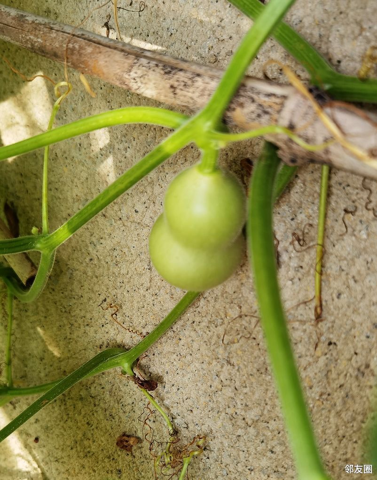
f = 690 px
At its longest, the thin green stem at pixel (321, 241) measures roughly 3 inches.
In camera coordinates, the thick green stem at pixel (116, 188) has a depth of 12 inches.
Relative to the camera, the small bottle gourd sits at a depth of 10 inches.
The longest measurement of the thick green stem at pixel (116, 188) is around 3 inches.
